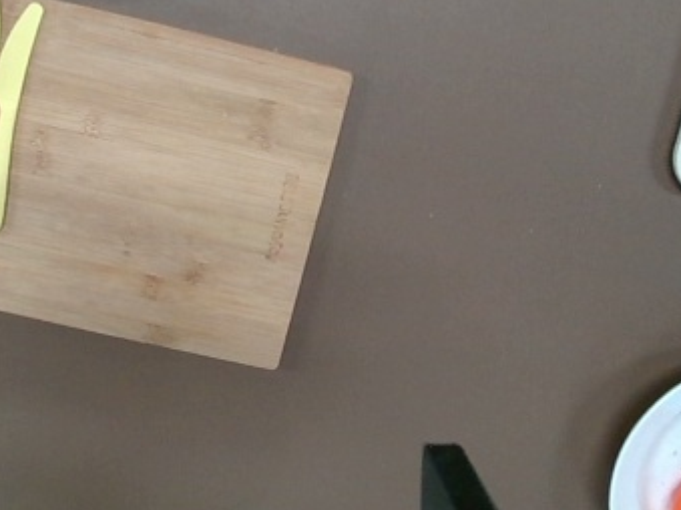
State the distance between the gripper fingertips and the yellow knife.
[A] 936 mm
[B] 450 mm
B
